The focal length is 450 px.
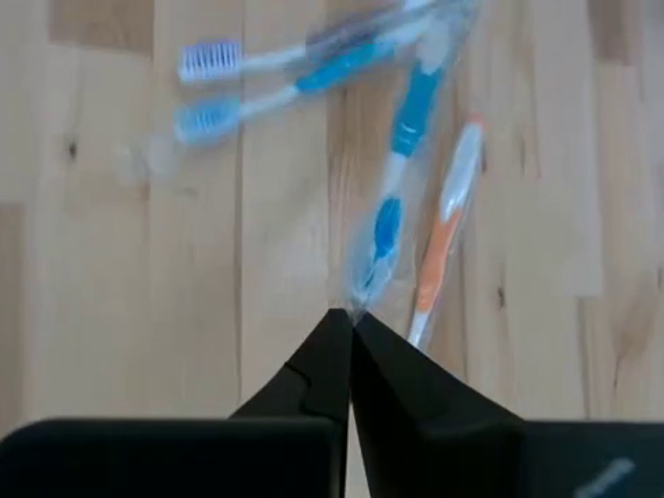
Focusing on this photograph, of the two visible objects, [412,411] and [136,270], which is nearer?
[412,411]

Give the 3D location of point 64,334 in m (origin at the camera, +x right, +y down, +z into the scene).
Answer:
(-0.118, 0.037, 0.189)

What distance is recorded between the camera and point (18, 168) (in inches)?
7.43

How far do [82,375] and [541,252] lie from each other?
0.251 meters

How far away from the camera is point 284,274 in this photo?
0.726ft

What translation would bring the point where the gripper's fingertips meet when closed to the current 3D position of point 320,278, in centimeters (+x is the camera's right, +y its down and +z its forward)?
(-1.0, -0.4, 11.7)

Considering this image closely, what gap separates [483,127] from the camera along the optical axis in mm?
264

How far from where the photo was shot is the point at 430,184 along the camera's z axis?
9.86 inches

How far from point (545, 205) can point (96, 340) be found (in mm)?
254

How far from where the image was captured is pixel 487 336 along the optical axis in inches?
9.98

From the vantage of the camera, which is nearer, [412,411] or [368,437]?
[412,411]

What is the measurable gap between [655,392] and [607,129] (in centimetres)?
16.6

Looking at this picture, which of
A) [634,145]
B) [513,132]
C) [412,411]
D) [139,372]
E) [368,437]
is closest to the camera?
[412,411]

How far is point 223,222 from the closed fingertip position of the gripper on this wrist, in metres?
0.123

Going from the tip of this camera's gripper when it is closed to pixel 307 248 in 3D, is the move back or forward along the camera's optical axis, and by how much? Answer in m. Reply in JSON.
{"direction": "forward", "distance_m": 0.117}

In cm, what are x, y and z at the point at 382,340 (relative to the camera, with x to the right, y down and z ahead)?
(0.9, 1.7, 8.6)

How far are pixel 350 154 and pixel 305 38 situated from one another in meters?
0.065

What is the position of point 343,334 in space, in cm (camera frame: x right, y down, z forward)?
(0.2, 1.7, 8.9)

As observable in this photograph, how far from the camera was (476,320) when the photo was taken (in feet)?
0.828

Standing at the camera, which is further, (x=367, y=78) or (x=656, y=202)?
(x=656, y=202)

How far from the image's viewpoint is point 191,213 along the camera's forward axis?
0.210 metres

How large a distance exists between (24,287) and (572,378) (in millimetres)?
292

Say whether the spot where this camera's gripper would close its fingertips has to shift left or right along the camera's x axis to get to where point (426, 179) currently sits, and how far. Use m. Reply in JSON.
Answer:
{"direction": "right", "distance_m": 0.048}

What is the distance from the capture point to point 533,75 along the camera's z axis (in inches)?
10.95

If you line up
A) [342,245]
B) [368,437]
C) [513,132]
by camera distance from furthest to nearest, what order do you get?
[513,132], [342,245], [368,437]

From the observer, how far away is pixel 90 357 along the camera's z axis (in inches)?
7.55

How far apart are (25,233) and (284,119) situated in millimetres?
131
